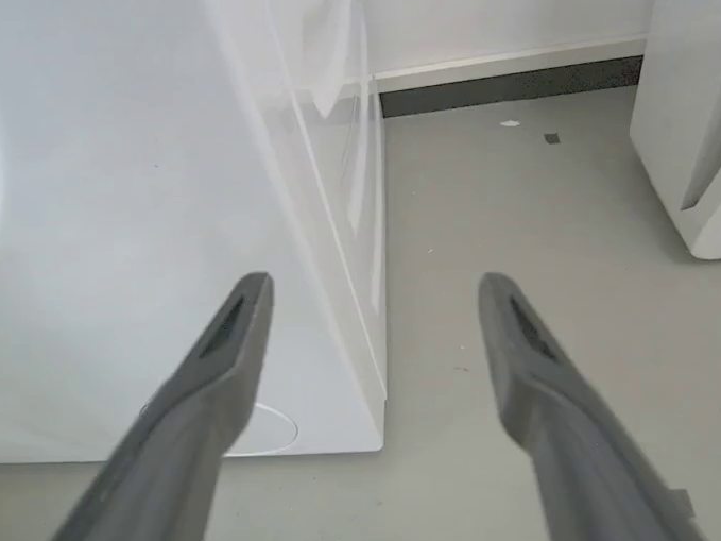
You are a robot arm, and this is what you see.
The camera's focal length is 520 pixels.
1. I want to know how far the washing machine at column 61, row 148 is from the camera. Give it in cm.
19.8
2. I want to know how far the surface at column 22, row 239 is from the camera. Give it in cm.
23.8
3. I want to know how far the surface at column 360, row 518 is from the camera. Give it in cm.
41.8
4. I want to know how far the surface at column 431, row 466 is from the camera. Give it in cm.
43.6
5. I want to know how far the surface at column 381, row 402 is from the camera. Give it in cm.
41.9
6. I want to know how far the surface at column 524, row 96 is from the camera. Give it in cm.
74.9
